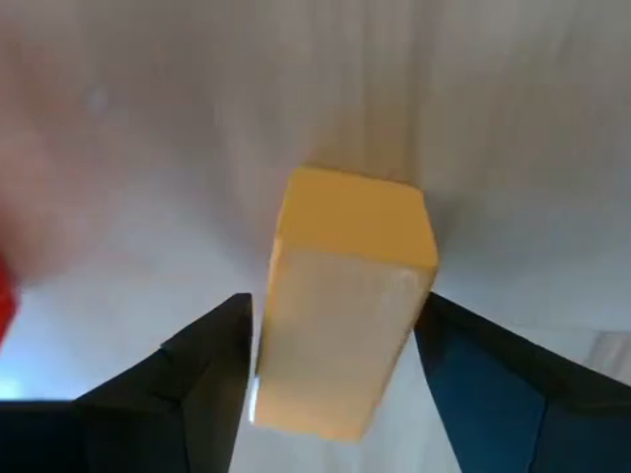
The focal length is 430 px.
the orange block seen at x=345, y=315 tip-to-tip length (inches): 2.5
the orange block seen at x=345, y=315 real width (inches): 1.1
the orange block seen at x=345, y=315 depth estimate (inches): 3.2
